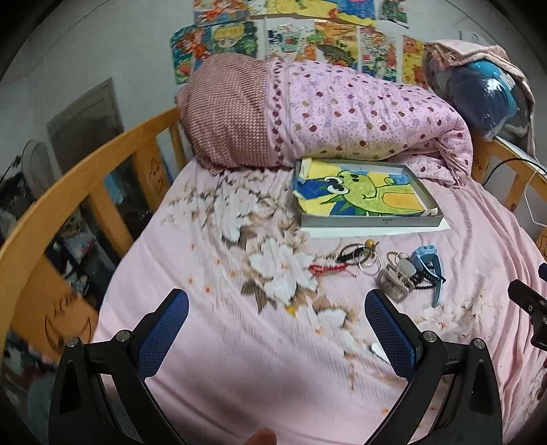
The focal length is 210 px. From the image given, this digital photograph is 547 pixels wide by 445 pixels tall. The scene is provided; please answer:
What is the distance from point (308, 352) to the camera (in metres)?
0.232

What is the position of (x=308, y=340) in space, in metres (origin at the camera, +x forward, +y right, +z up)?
(0.243, 0.045, -0.142)

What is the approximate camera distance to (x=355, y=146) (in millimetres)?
507

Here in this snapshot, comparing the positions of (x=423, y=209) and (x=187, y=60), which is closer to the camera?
(x=423, y=209)

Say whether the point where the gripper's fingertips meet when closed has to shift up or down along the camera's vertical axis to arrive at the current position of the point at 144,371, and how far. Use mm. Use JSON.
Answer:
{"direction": "down", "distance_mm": 20}

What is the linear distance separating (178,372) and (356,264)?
32.4 centimetres

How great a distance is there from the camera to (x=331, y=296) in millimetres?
298

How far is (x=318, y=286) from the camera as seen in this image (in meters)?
0.315

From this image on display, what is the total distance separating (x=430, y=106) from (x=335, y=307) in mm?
615

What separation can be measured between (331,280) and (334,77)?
0.589 m

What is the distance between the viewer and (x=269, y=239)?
1.267 ft

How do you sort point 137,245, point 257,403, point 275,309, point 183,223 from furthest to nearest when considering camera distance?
point 183,223 → point 137,245 → point 275,309 → point 257,403

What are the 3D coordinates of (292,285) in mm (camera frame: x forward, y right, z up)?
(321, 28, -85)

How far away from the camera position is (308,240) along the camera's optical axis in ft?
1.301

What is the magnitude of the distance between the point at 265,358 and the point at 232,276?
14.1 centimetres

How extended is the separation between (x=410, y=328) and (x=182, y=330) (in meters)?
0.286

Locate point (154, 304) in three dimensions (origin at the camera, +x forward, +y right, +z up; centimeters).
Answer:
(28.0, -19.0, -11.6)

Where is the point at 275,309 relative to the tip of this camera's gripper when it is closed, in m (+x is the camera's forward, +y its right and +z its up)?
(0.147, 0.001, -0.074)

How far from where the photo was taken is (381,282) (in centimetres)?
30.0

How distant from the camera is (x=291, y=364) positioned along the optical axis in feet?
0.723

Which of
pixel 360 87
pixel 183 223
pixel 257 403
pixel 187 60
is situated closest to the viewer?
pixel 257 403

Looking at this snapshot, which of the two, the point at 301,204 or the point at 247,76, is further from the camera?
the point at 247,76

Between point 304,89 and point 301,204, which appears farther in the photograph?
point 304,89

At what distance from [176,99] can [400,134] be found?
77.0cm

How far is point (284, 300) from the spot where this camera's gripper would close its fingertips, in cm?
18.4

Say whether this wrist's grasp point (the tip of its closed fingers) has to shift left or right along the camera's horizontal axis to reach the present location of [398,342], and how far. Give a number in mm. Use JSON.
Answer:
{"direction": "right", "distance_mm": 52}

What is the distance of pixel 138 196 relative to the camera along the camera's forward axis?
1.438m
